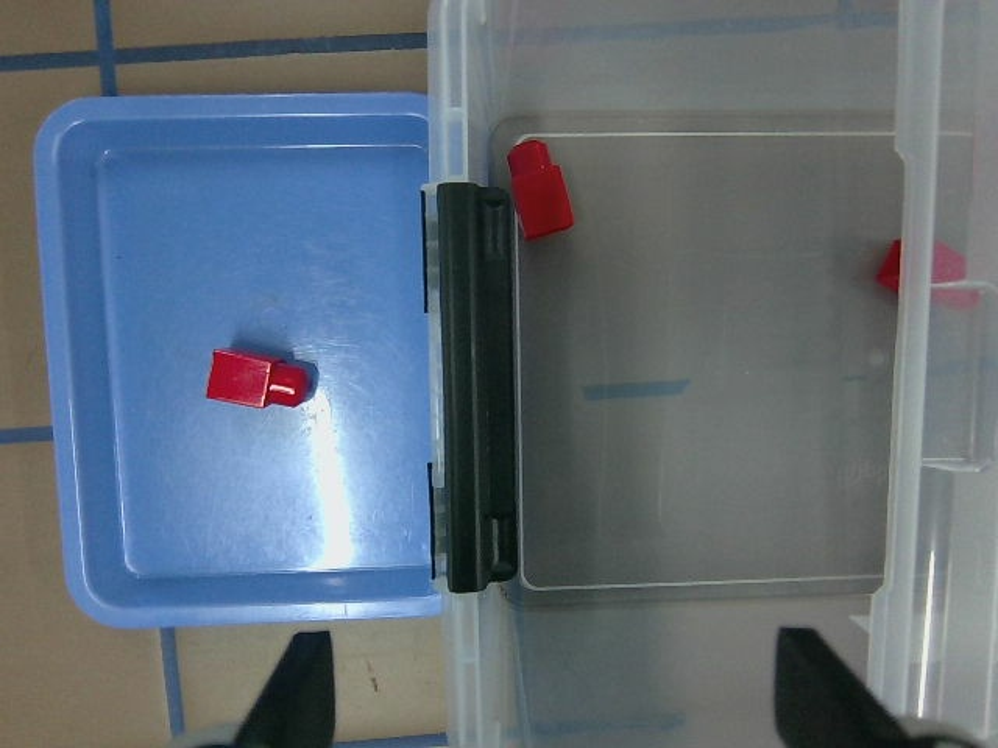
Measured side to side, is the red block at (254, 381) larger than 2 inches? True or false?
false
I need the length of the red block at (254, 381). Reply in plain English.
Tip to tip, the red block at (254, 381) measures about 2.3 inches.
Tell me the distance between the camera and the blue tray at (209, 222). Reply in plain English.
The depth of the blue tray at (209, 222) is 18.5 inches.
